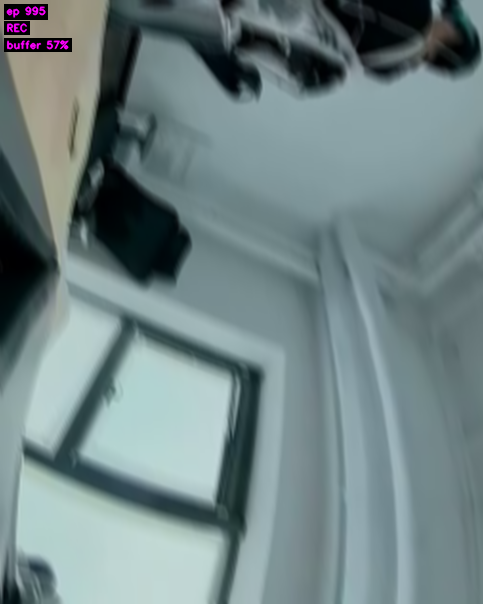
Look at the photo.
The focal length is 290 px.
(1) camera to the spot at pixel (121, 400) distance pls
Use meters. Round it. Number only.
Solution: 1.5
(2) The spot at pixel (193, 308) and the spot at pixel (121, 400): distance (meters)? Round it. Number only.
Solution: 0.6
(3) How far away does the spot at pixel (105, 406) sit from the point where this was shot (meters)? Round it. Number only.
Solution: 1.4
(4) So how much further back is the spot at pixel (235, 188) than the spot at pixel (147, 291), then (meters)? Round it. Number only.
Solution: 0.6
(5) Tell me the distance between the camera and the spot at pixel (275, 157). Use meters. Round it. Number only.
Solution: 2.0
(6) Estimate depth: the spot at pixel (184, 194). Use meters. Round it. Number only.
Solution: 1.9
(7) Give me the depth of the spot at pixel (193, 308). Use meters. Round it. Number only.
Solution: 1.7
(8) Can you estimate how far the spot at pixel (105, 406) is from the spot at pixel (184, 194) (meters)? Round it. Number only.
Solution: 1.4
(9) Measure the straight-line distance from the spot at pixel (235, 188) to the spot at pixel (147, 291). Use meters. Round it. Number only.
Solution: 1.1
